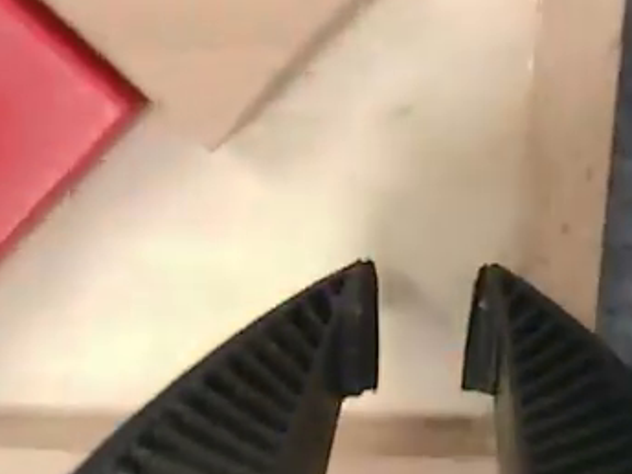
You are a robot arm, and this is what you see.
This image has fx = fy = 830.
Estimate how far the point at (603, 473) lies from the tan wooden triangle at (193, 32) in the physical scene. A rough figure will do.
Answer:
approx 74 mm
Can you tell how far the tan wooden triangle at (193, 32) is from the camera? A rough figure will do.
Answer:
Looks like 112 mm.
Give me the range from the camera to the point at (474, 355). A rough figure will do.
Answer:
The depth is 117 mm.
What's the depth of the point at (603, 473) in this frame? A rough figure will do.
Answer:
Around 88 mm.
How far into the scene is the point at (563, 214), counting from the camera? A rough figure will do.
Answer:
Estimated at 115 mm.
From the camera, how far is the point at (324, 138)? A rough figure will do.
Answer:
About 121 mm.
